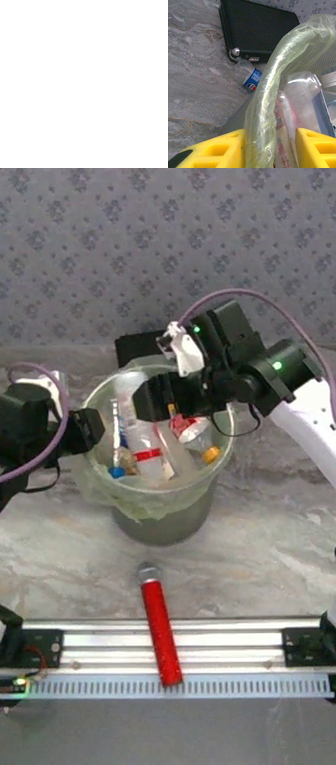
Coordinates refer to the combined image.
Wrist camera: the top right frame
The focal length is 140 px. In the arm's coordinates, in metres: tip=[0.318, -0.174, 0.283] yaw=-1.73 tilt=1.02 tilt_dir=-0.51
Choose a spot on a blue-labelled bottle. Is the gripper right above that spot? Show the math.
Blue-labelled bottle: at (251, 78)
Spot straight below the gripper: (212, 149)
Offset right in the image ~ 0.057 m
Offset up in the image ~ 0.163 m
Image right, in the arm's axes = (cos(yaw), sin(yaw)) = (cos(-1.73), sin(-1.73)) = (-0.159, -0.987)
Image up, in the arm's axes = (-sin(yaw), cos(yaw)) = (0.987, -0.159)
Move = offset right * image right + offset up * image up = 0.057 * (-0.159, -0.987) + 0.163 * (0.987, -0.159) = (0.152, -0.082) m
Target = tip + move = (0.318, -0.174) + (0.152, -0.082) = (0.470, -0.256) m
Length of the move = sqrt(0.152**2 + (-0.082)**2) = 0.173 m
Lined up (within 0.02 m)? 0.173 >= 0.02, so no
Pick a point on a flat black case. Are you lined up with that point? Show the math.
Flat black case: at (258, 28)
Spot straight below the gripper: (212, 149)
Offset right in the image ~ 0.060 m
Offset up in the image ~ 0.333 m
Image right, in the arm's axes = (cos(yaw), sin(yaw)) = (cos(-1.73), sin(-1.73)) = (-0.159, -0.987)
Image up, in the arm's axes = (-sin(yaw), cos(yaw)) = (0.987, -0.159)
Move = offset right * image right + offset up * image up = 0.060 * (-0.159, -0.987) + 0.333 * (0.987, -0.159) = (0.319, -0.112) m
Target = tip + move = (0.318, -0.174) + (0.319, -0.112) = (0.637, -0.286) m
Length of the move = sqrt(0.319**2 + (-0.112)**2) = 0.338 m
Lined up (within 0.02 m)? 0.338 >= 0.02, so no
